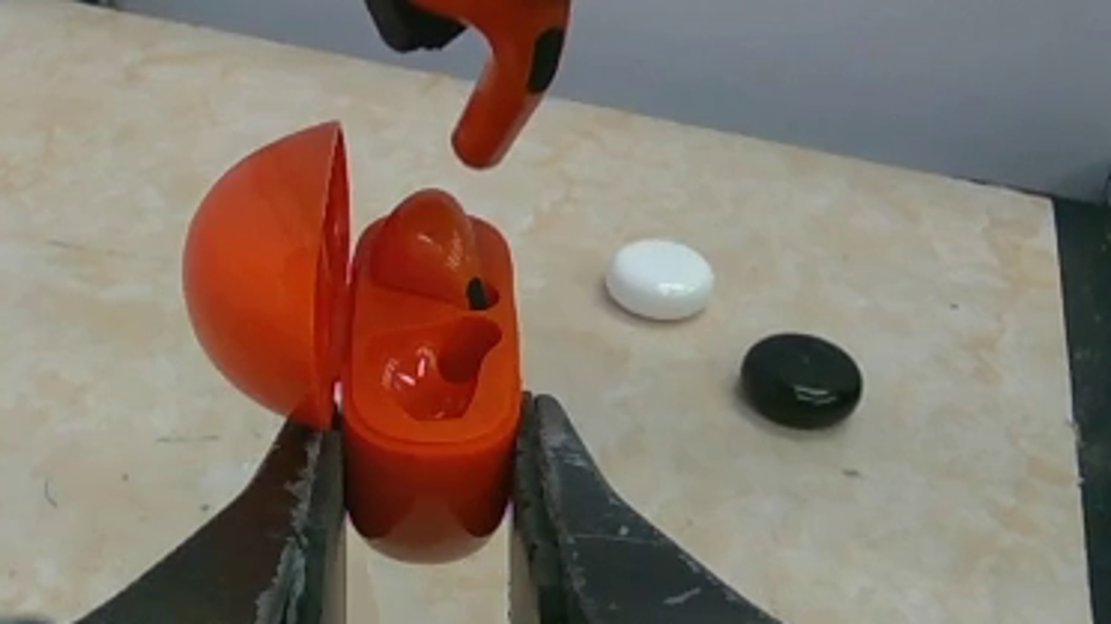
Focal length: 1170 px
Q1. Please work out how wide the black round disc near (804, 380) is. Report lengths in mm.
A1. It measures about 48 millimetres.

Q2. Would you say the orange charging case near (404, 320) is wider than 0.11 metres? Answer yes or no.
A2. No.

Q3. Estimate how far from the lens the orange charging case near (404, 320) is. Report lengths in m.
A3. 0.138 metres.

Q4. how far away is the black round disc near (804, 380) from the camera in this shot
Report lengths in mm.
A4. 474 millimetres, roughly.

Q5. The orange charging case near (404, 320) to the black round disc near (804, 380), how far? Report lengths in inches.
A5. Around 14.6 inches.

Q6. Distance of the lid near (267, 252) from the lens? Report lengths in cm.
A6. About 12.4 centimetres.

